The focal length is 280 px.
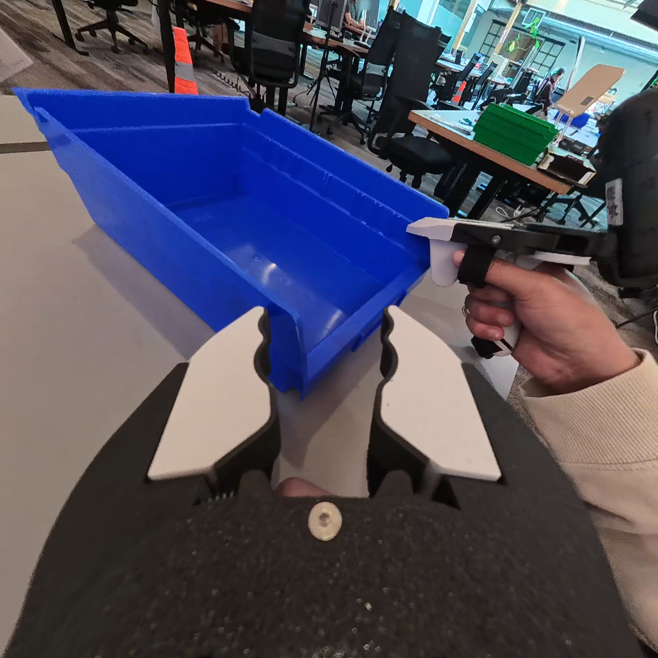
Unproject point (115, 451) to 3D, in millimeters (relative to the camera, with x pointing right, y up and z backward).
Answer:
(-50, -29, -64)

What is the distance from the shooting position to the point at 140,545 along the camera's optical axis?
0.046m

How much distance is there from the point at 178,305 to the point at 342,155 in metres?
0.224

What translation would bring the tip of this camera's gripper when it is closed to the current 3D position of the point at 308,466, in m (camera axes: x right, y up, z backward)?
(-0.012, -0.100, -0.039)

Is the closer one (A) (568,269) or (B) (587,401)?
(B) (587,401)

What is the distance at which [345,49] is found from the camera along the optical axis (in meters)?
2.725

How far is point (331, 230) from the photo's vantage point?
13.20 inches

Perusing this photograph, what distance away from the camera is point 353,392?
226 mm

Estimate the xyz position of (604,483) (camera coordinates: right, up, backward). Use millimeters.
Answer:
(194, -109, -195)

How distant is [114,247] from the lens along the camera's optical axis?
0.862 feet

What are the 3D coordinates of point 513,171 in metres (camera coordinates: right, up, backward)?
(0.749, 0.641, -1.121)

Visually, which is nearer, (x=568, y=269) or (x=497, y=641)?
(x=497, y=641)

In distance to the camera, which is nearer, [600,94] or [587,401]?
[587,401]

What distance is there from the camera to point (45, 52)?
2.557 m

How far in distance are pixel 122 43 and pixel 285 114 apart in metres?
2.253

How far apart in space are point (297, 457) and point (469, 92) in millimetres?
6219

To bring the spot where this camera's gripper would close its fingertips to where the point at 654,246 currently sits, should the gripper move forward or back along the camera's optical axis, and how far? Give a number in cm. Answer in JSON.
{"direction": "forward", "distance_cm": 3.7}

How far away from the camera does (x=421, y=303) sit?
0.326 meters

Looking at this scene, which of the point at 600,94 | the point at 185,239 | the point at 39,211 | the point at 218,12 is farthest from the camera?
the point at 218,12

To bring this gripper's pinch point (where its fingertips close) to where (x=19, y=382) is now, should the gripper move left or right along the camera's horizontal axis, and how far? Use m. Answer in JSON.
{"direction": "left", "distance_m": 0.191}

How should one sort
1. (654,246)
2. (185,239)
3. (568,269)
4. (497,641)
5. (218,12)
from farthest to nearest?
1. (218,12)
2. (568,269)
3. (654,246)
4. (185,239)
5. (497,641)

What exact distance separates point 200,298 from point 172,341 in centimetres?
4.4

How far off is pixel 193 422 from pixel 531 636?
2.88 inches

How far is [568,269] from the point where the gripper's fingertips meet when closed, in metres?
0.227

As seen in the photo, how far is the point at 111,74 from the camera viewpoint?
260.5cm

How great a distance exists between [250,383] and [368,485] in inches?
5.62

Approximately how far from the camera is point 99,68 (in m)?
2.648
